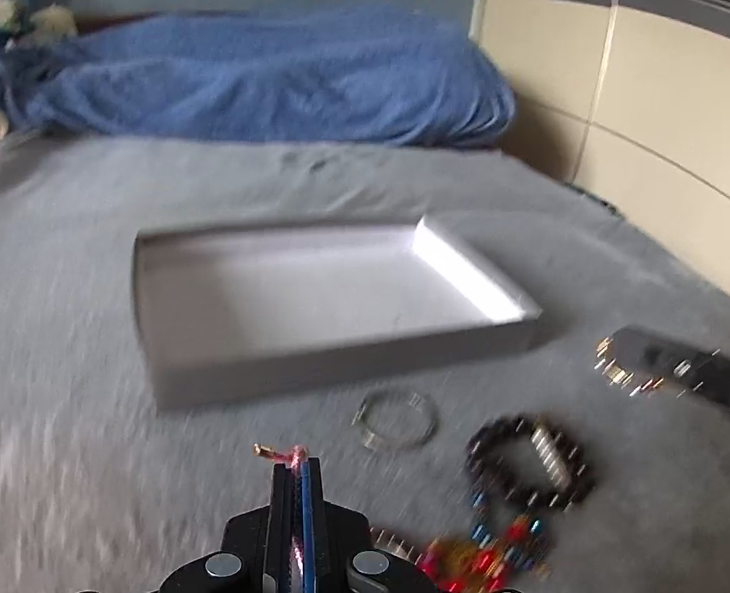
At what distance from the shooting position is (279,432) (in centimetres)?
23.9

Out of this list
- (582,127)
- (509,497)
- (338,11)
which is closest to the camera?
(509,497)

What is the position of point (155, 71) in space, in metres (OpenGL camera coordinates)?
(-0.467, 0.558, -0.882)

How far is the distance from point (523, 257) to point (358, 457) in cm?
40.8

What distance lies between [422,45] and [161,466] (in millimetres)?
1218

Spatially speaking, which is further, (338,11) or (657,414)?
(338,11)

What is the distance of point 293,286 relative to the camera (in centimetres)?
37.7

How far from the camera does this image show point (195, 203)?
1.726ft

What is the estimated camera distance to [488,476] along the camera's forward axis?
224 millimetres

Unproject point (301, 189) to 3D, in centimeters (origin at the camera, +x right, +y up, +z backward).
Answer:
(-8.7, 15.5, -62.1)

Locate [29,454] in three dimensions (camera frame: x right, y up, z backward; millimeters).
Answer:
(-184, -82, -183)

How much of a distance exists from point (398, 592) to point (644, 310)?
0.567 meters

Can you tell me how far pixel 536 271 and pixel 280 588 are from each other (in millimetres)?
515

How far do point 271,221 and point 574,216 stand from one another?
64.4 centimetres

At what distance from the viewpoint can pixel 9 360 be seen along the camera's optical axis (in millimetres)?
236

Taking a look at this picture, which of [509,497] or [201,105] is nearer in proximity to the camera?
[509,497]

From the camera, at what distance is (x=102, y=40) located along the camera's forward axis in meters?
0.978

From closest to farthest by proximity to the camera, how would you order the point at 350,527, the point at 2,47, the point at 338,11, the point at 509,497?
the point at 350,527 < the point at 509,497 < the point at 2,47 < the point at 338,11

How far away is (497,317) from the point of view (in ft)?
1.269

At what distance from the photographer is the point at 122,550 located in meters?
0.154

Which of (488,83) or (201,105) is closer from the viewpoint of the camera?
(201,105)

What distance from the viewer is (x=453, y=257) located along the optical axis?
17.28 inches

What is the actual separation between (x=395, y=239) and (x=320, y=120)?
0.653 metres
